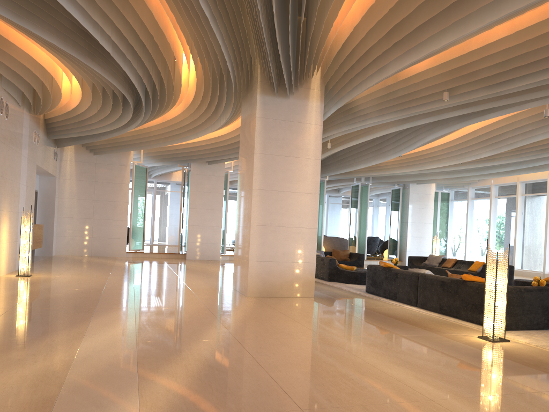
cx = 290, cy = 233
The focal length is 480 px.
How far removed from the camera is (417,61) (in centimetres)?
677

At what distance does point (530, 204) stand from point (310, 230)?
12.3 metres

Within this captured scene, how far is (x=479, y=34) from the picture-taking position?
21.5ft

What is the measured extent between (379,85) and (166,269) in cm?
737

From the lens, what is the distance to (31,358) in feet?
12.9

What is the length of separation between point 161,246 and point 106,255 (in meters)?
6.22

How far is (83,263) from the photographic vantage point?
13529mm

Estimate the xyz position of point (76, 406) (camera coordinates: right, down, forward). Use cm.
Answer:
(-133, 107, 294)

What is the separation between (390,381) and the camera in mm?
3797

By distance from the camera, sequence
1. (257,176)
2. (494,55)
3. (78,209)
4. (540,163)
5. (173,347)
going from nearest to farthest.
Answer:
1. (173,347)
2. (494,55)
3. (257,176)
4. (540,163)
5. (78,209)

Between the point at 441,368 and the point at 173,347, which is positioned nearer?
the point at 441,368

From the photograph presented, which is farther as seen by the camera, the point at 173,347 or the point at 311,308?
the point at 311,308

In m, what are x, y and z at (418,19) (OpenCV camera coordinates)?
(1.51, -2.53, 5.62)

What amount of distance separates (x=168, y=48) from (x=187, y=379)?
6039 mm

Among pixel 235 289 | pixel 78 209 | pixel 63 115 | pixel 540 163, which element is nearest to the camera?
pixel 235 289

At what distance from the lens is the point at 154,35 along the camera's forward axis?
22.2 feet

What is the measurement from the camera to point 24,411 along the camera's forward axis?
2.83 meters

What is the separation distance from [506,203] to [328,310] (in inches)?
550

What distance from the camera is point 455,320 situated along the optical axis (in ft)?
22.3

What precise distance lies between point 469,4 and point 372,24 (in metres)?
1.34

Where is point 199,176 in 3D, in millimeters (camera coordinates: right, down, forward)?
(-3365, -2097, 17430)

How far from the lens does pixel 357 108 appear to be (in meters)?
9.88

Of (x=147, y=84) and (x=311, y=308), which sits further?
(x=147, y=84)
